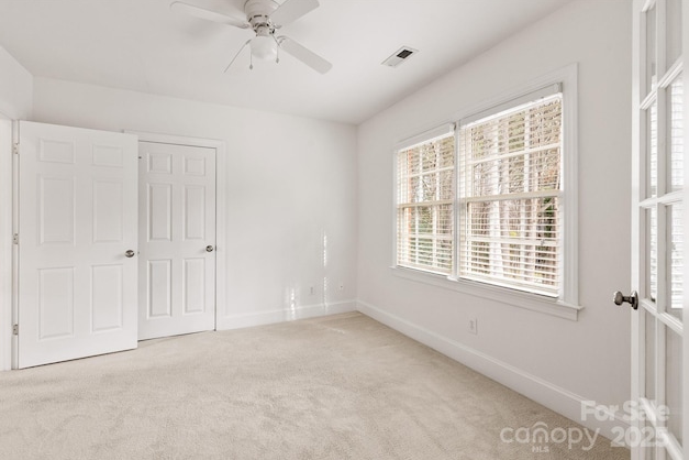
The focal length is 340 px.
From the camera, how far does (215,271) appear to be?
3877 mm

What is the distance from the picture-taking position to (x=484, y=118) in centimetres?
274

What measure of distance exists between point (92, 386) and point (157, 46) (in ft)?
8.59

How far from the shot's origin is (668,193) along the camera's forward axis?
1.09 m

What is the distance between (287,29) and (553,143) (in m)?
1.98

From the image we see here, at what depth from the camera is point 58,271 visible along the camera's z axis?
298 centimetres

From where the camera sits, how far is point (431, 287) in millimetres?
3369

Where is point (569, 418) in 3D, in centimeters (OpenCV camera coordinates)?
(140, 117, 213)

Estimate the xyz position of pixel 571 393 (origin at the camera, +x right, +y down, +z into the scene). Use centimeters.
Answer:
(142, 102, 214)

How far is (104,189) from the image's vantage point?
3.16 metres

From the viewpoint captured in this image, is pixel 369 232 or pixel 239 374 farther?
pixel 369 232

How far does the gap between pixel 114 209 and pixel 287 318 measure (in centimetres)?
221

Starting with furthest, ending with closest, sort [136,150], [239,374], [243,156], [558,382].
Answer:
[243,156], [136,150], [239,374], [558,382]

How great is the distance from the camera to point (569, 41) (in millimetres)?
2161

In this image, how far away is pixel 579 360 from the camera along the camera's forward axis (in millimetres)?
2102

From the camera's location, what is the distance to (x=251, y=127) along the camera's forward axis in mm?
4055

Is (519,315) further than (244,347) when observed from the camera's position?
No

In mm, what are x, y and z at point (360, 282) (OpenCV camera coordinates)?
(224, 711, 4660)

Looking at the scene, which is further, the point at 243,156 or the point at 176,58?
the point at 243,156

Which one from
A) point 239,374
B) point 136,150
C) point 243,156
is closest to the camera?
point 239,374

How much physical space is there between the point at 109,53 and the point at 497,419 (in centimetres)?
388

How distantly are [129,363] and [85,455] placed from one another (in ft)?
4.16

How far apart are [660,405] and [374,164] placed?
3.59 metres
